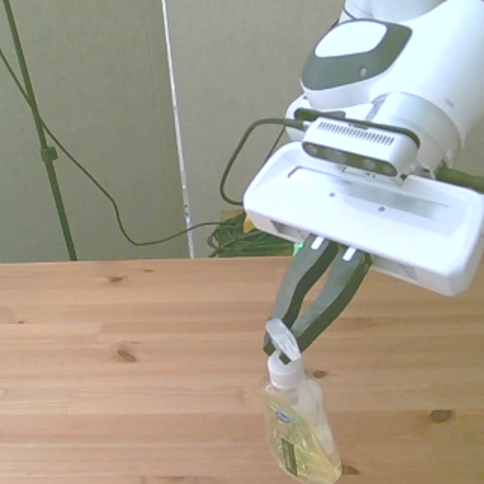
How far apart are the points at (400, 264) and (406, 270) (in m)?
0.006
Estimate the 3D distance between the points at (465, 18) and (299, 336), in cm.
29.5
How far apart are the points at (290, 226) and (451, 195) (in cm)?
13.8
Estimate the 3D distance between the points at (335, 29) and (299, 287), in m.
0.24
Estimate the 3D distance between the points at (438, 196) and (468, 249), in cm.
5.2
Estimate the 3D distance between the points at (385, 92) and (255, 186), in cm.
12.9
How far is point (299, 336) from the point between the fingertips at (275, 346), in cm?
2.0
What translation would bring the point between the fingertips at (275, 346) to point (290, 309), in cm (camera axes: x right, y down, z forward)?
1.2, -2.8, 0.1
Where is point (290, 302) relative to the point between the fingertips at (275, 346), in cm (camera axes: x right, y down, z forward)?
1.1, -3.3, 0.0
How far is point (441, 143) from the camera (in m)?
0.46
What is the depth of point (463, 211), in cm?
42.4
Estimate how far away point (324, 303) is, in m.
0.45
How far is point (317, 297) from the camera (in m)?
0.44
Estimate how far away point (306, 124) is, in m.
0.51
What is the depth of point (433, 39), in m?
0.48
